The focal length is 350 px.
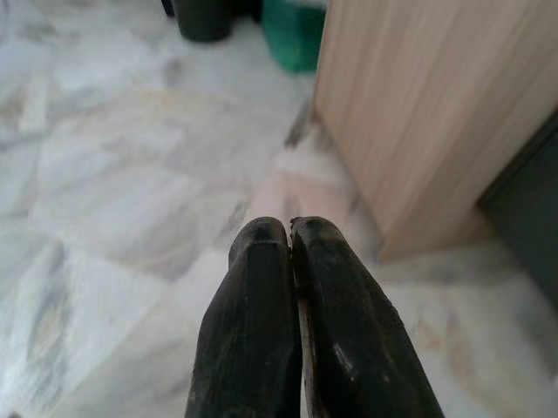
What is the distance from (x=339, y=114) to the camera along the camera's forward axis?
0.975 m

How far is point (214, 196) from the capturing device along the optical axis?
1006mm

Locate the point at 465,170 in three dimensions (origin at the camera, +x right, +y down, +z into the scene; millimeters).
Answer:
(356, -67, 662)

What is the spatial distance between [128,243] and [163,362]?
31.8 cm

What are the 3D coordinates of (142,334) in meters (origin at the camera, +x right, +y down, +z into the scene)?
(-0.300, 0.288, 0.779)

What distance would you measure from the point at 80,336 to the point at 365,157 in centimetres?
77.9

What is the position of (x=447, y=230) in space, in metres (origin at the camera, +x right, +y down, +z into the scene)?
(0.413, 0.060, 0.848)

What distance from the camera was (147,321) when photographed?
0.795m

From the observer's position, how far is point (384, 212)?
837mm

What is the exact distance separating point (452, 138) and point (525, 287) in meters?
0.577

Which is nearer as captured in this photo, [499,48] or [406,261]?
[499,48]

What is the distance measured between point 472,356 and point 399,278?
0.231 meters

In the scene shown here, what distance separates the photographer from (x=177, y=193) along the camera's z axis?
39.53 inches

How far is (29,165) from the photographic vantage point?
1.050 m

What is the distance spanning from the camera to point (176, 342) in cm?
77.3

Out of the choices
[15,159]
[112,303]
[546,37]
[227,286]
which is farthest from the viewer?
[15,159]

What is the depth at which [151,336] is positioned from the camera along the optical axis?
777 millimetres

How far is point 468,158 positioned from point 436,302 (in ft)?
1.310

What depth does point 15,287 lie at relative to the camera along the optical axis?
82.9cm

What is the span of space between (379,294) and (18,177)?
123.2cm

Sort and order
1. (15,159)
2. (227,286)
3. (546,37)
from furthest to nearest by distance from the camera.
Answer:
(15,159)
(546,37)
(227,286)

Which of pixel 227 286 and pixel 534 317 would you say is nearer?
pixel 227 286

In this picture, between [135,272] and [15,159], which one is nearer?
[135,272]
